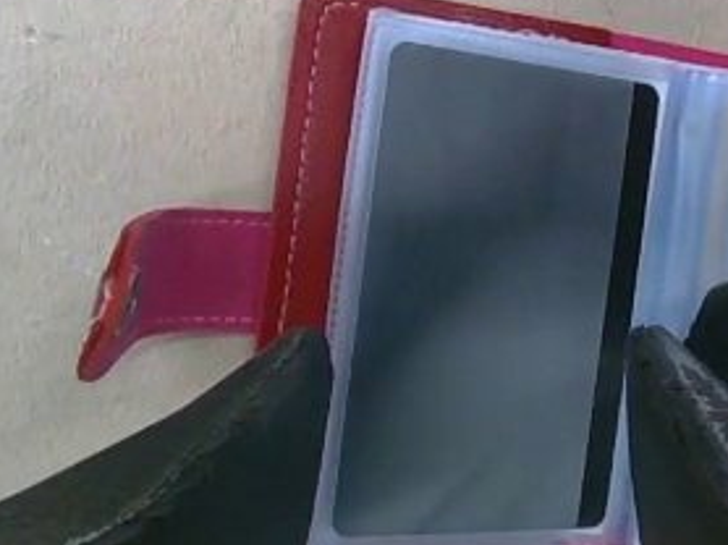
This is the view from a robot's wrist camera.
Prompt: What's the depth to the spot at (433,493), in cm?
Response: It's roughly 18.7 centimeters from the lens.

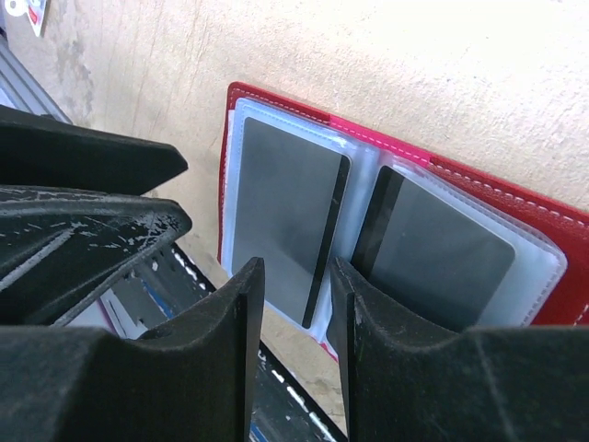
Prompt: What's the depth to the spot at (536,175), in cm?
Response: It's roughly 9.8 centimeters from the lens.

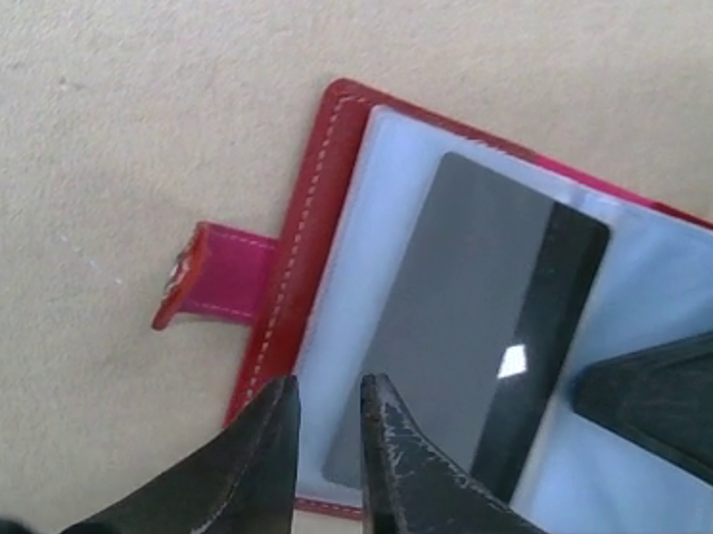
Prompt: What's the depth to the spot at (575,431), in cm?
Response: It's roughly 20.3 centimeters from the lens.

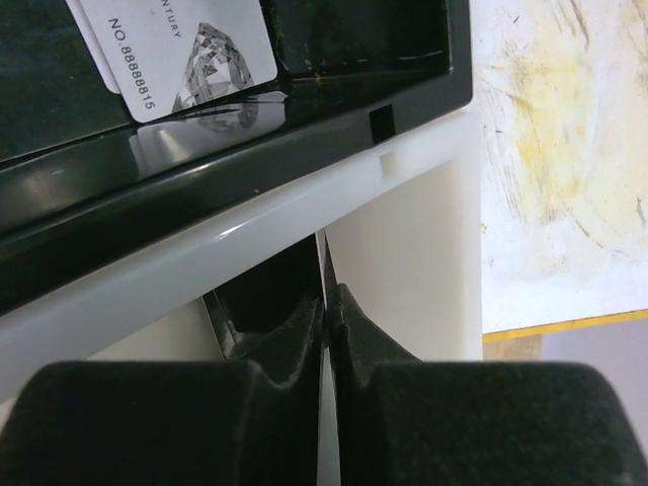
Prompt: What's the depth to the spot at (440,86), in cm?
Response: It's roughly 9.5 centimeters from the lens.

